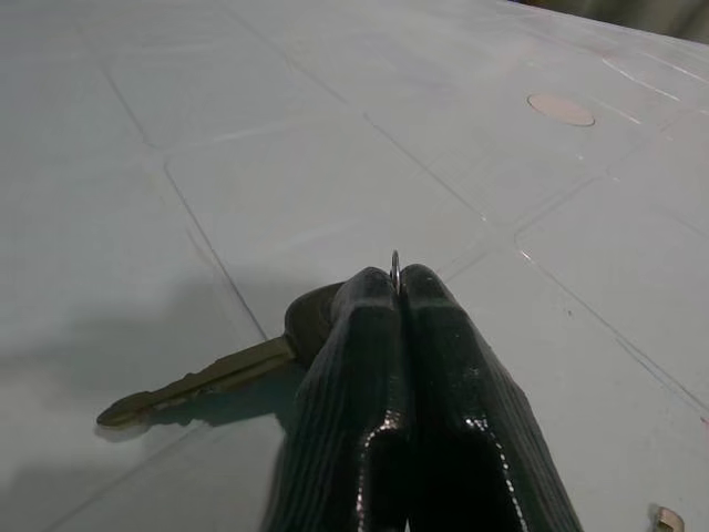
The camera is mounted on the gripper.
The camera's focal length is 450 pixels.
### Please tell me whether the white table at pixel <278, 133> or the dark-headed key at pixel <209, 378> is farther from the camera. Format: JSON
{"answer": "white table"}

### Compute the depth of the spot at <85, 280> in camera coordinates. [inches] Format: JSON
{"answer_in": 5.1}

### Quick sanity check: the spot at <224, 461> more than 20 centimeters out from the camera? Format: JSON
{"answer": false}

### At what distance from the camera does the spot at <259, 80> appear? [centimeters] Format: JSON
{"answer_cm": 26.1}

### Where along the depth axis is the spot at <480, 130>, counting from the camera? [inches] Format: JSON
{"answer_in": 10.1}

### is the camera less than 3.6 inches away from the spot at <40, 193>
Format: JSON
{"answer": false}

